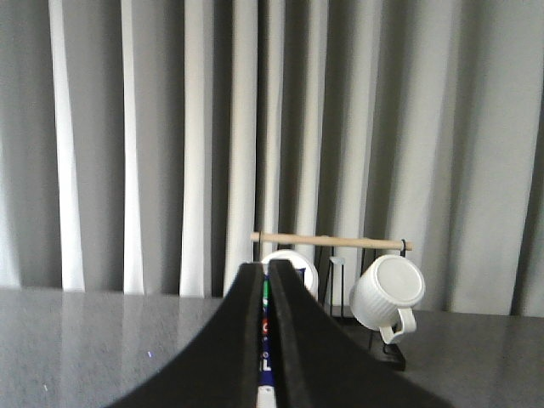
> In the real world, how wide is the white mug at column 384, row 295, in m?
Around 0.115m, I'd say.
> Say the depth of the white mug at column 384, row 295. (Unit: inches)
Its depth is about 21.9in.
